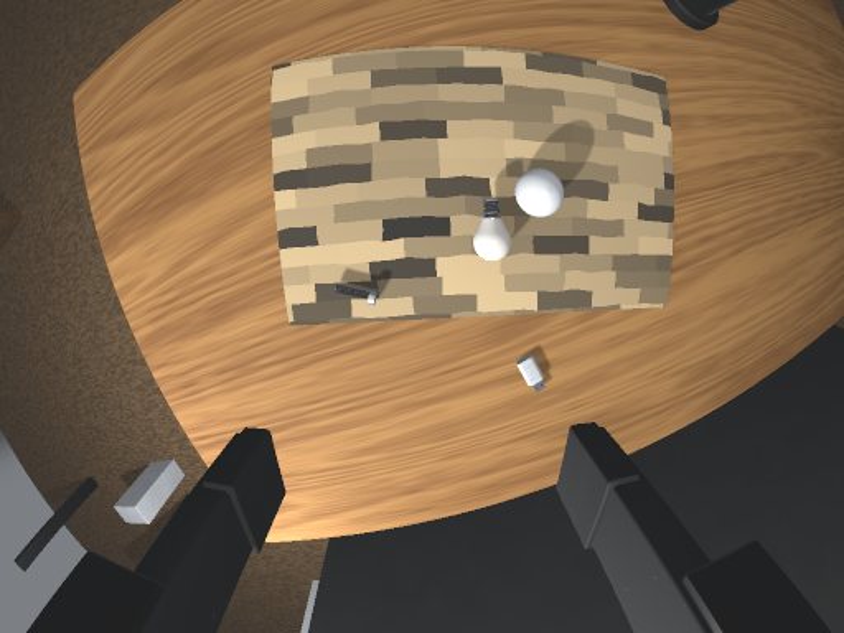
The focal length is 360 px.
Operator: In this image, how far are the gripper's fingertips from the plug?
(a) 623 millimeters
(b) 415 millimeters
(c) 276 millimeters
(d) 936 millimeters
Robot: (c)
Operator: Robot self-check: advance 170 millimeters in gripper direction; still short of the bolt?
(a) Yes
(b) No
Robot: (a)
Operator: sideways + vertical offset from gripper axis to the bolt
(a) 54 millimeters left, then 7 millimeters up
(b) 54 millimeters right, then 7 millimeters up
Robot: (a)
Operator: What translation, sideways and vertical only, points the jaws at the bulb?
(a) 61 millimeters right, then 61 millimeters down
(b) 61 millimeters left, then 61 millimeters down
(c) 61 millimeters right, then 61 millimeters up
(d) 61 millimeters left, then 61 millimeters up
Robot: (c)
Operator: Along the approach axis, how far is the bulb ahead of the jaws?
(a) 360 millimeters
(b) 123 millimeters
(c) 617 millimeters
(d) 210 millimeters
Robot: (d)
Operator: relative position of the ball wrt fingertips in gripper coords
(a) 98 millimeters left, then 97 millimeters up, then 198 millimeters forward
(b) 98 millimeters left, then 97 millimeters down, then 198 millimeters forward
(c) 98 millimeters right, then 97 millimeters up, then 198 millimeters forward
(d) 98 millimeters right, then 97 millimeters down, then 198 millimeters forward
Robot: (c)
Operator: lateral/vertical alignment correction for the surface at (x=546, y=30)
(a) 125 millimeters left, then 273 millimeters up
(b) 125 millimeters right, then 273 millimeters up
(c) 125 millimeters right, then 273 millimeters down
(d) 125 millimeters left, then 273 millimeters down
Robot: (b)
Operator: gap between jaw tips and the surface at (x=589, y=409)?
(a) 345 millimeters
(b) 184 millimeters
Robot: (a)
